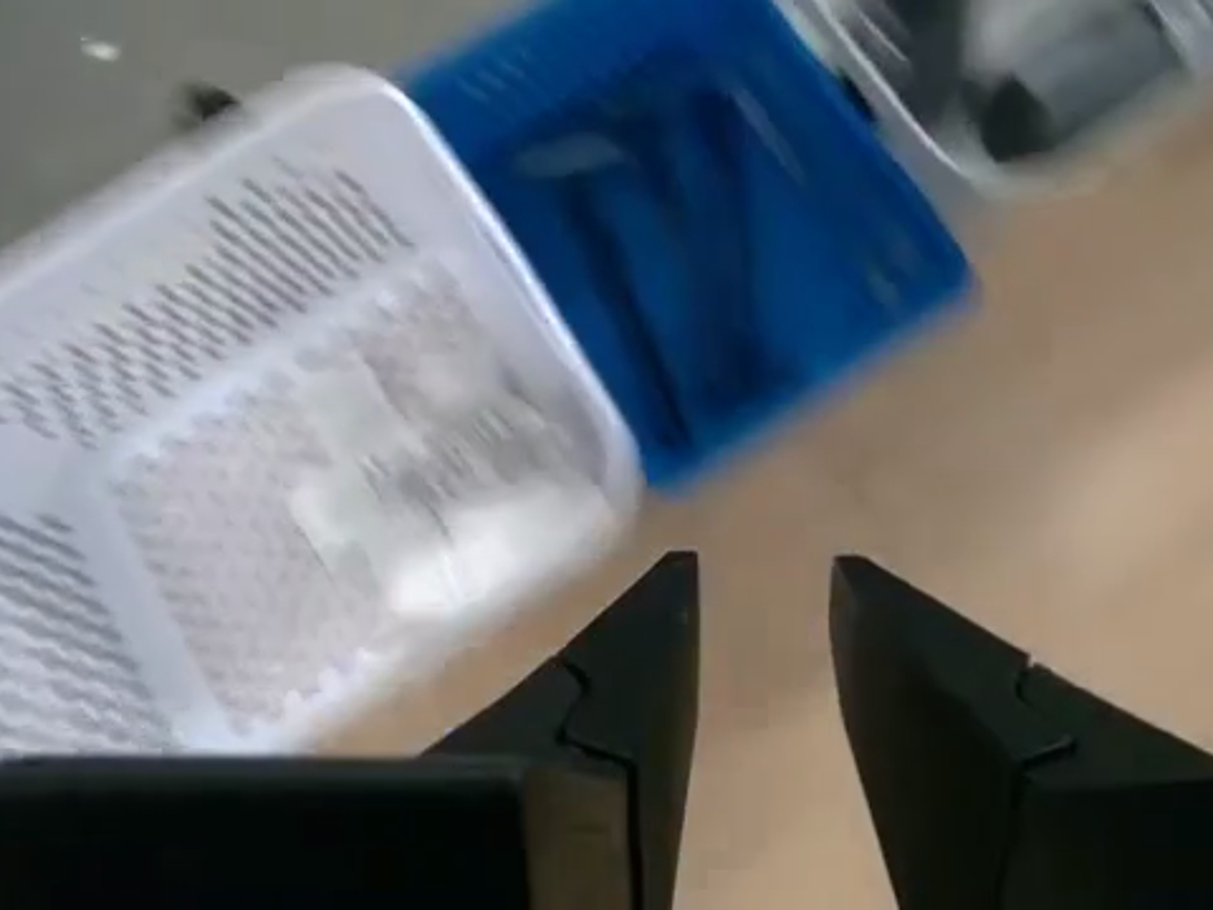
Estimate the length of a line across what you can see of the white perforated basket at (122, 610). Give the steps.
Actual size ≈ 16.4 cm
Edge pixels: (43, 233), (339, 719)
Size in pixels = √((339 - 43)² + (719 - 233)²) = 569 px
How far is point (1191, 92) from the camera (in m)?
0.24
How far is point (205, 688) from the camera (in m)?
0.28
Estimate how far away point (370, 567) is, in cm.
27.8
